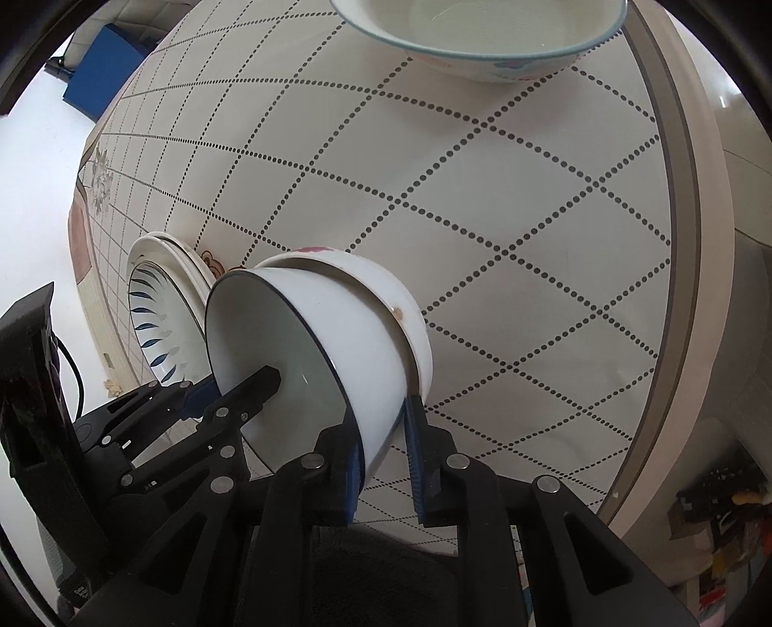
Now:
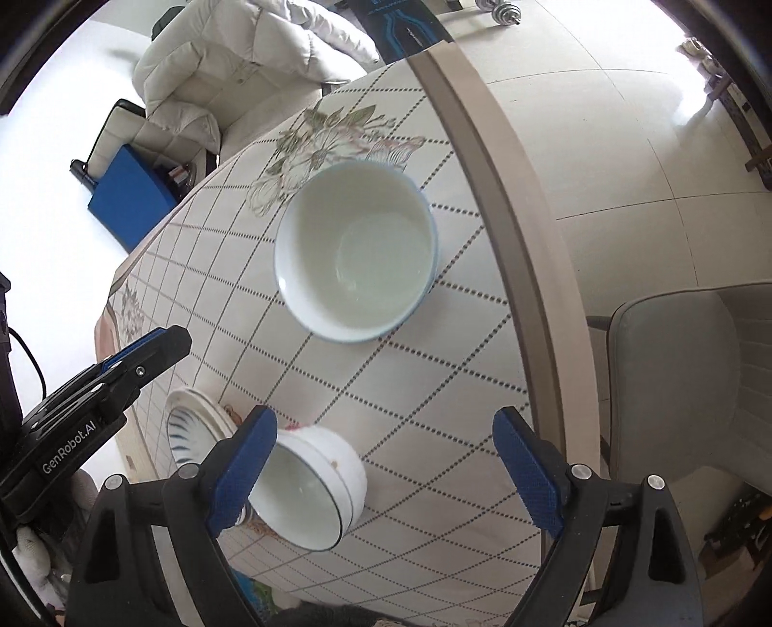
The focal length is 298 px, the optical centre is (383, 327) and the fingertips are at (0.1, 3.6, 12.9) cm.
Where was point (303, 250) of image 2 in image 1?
out of view
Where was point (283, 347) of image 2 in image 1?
[300, 145]
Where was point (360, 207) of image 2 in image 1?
out of view
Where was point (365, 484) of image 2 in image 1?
[430, 356]
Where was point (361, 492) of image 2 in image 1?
[428, 365]
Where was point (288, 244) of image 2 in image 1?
out of view
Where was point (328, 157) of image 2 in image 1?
out of view
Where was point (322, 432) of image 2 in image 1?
[363, 263]
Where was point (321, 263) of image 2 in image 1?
[390, 6]
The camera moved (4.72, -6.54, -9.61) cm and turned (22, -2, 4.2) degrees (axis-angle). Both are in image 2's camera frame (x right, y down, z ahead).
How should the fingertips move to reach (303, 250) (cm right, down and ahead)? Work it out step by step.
In image 1: out of view, so can't triangulate
Depth ~ 20.8 cm
Right of the camera ~ -5.8 cm
Down from the camera ~ -5.7 cm
From the fingertips = (right, down, depth) - fingertips = (-5.8, -5.7, 20.8) - (0.1, 3.6, 12.9) = (-5.9, -9.3, 7.9) cm
Between the fingers? no
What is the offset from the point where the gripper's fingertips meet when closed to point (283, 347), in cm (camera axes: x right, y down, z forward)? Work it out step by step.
In image 1: (300, 145)
Lens distortion: too large to triangulate
Depth ~ 28.3 cm
Right of the camera ~ -9.8 cm
Down from the camera ~ 2.0 cm
From the fingertips = (right, down, depth) - fingertips = (-9.8, 2.0, 28.3) - (0.1, 3.6, 12.9) = (-9.9, -1.6, 15.4) cm
Between the fingers? no
